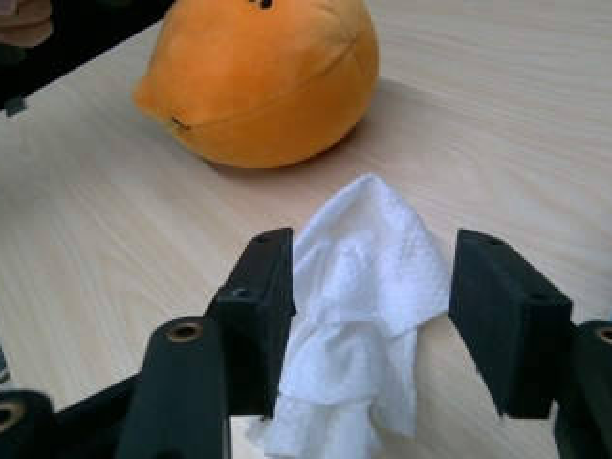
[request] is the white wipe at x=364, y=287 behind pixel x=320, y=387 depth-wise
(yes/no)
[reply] yes
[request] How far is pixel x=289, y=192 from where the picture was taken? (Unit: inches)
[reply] Roughly 10.1 inches.
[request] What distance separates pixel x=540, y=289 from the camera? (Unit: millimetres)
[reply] I'd say 71 millimetres.
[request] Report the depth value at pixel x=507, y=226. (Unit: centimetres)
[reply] 19.3 centimetres.
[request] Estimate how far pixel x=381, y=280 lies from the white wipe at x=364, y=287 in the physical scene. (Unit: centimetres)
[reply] About 1.0 centimetres.
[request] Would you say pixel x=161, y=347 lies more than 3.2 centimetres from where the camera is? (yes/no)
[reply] yes
